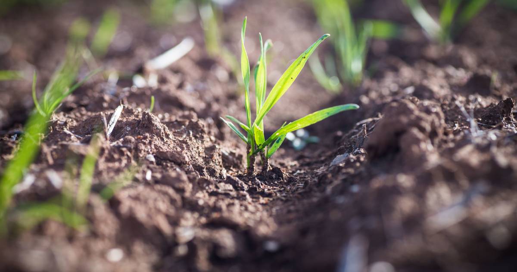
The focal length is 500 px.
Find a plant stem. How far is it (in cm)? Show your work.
Pixel: (250, 160)
Endpoints: (248, 143), (250, 175)
Size in pixels = √((250 - 248)² + (175 - 143)²) = 32 px
Actual size ≈ 1.9 cm
Depth = focal length × actual size / size in pixels = 500 × 1.9 / 32 = 29.7 cm
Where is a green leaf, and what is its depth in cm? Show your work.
Pixel: (245, 73)
Endpoints: (244, 17), (248, 127)
Size in pixels = √((248 - 244)² + (127 - 17)²) = 110 px
Actual size ≈ 6.0 cm
Depth = focal length × actual size / size in pixels = 500 × 6.0 / 110 = 27.3 cm
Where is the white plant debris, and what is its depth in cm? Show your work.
Pixel: (113, 121)
Endpoints: (106, 137), (121, 104)
Size in pixels = √((121 - 106)² + (137 - 104)²) = 36 px
Actual size ≈ 2.1 cm
Depth = focal length × actual size / size in pixels = 500 × 2.1 / 36 = 29.2 cm
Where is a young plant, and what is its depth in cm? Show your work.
Pixel: (269, 102)
Endpoints: (251, 173), (323, 35)
Size in pixels = √((323 - 251)² + (173 - 35)²) = 156 px
Actual size ≈ 8.5 cm
Depth = focal length × actual size / size in pixels = 500 × 8.5 / 156 = 27.2 cm
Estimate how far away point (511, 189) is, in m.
0.21
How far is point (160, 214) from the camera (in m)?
0.24
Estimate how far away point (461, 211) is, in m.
0.21
